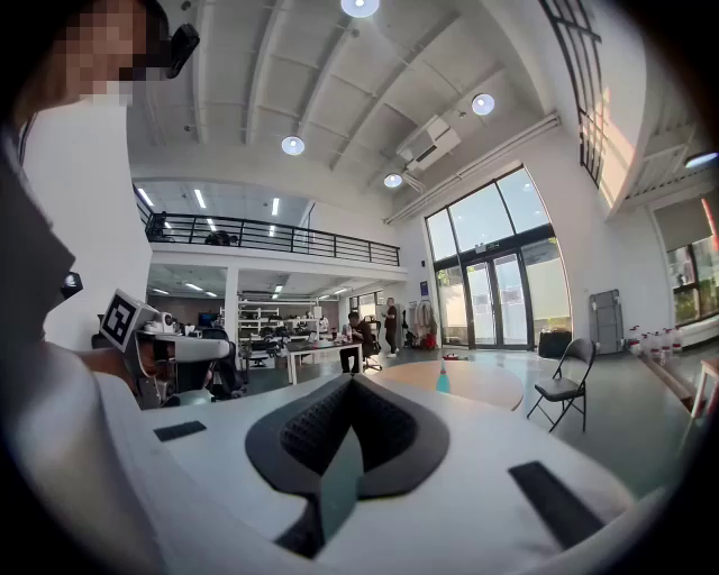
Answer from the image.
### Tell me the distance from the viewpoint to the point at [261, 200]. In m, please.
5.1 m

### Of the point at [406, 222] and the point at [475, 291], which one is farther from the camera?
the point at [406, 222]

### How far off is the point at [296, 358] from the point at [471, 215], in m?
5.7 m

